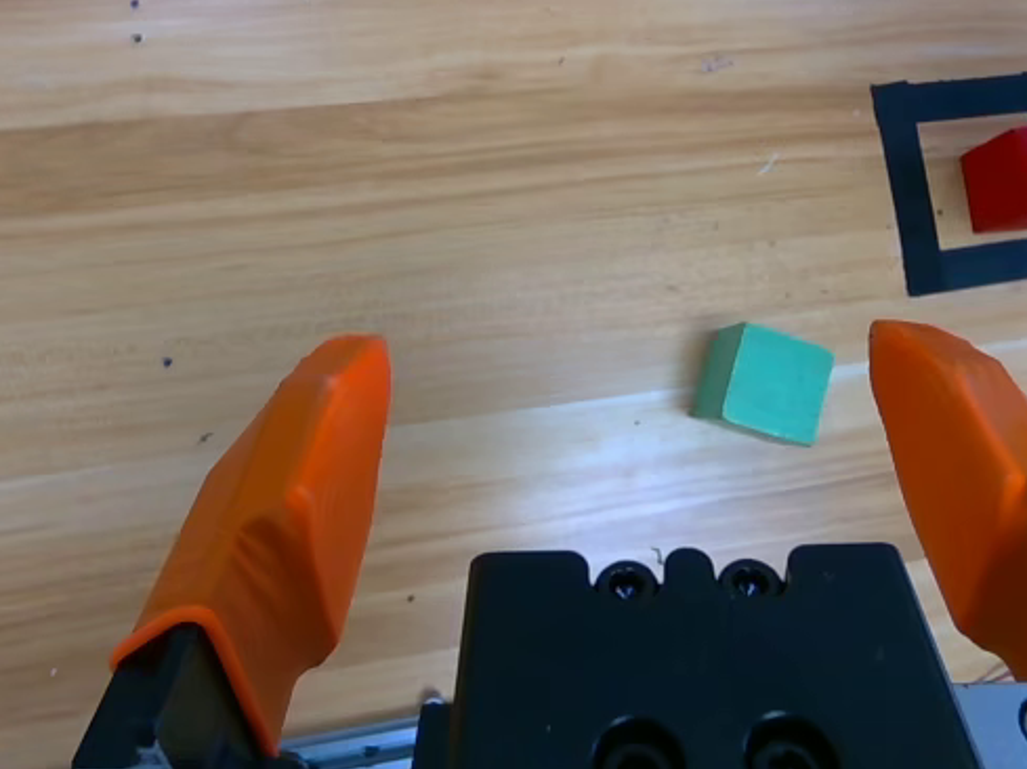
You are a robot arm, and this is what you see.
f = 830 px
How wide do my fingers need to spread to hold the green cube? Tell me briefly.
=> Maybe 5.5 centimetres.
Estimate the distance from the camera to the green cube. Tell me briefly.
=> It's about 32.6 centimetres away.
